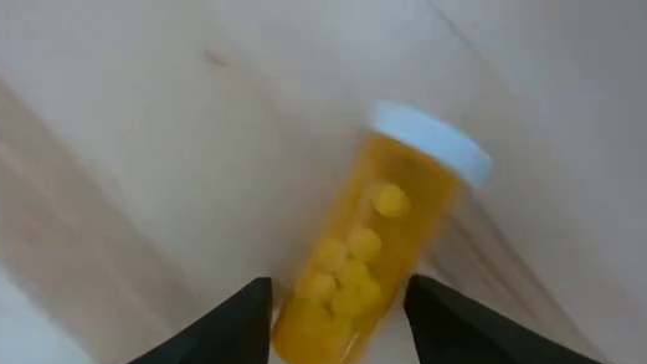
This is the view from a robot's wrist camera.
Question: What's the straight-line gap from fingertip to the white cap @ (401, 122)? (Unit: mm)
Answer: 47 mm

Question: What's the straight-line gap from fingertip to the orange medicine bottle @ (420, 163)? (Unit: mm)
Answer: 42 mm

